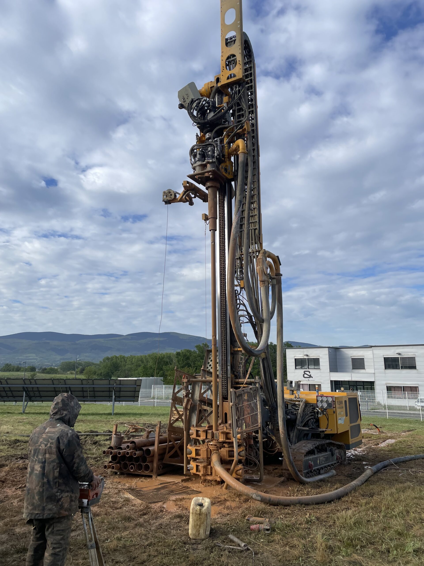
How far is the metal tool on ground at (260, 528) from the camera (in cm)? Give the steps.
Edges: (250, 526), (270, 529)
Physical span ≈ 33.7 cm
Span in the image = sqrt((270 - 250)^2 + (529 - 526)^2) = 20 px
Focal length ≈ 410 px
Depth = focal length * physical span / span in the image = 410 * 33.7 / 20 = 690.9 cm
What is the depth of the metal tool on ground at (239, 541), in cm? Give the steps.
Edges: (228, 535), (248, 548)
Physical span ≈ 35.3 cm
Span in the image = sqrt((248 - 228)^2 + (548 - 535)^2) = 24 px
Depth = focal length * physical span / span in the image = 410 * 35.3 / 24 = 603.0 cm
